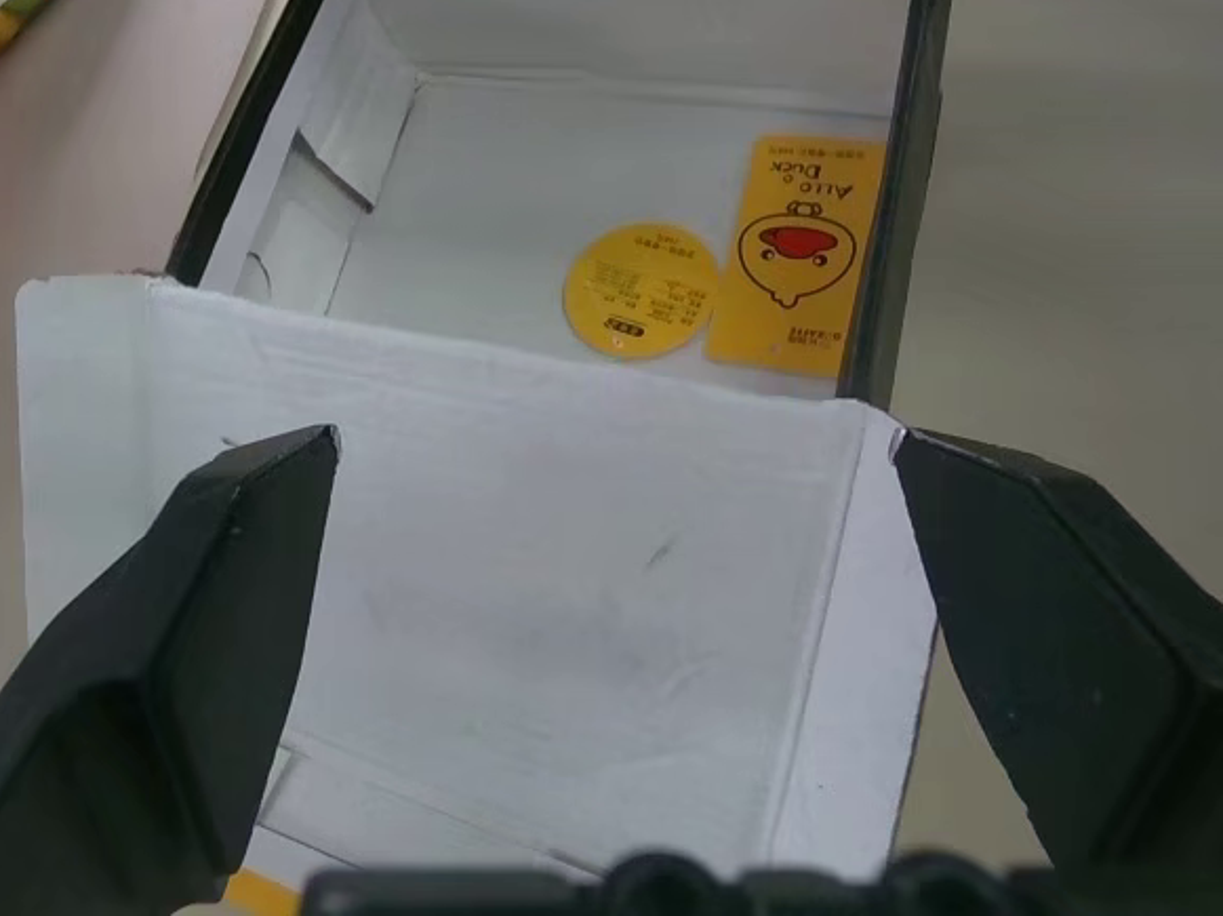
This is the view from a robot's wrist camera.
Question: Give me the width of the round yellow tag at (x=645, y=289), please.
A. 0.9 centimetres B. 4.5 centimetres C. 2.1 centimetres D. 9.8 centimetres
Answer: B

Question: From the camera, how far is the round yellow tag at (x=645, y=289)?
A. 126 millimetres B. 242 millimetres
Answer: B

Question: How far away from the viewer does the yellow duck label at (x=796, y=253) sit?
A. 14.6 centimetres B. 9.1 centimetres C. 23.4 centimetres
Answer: C

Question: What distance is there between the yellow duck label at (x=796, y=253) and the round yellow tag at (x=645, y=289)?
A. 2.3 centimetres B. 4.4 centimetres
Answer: B

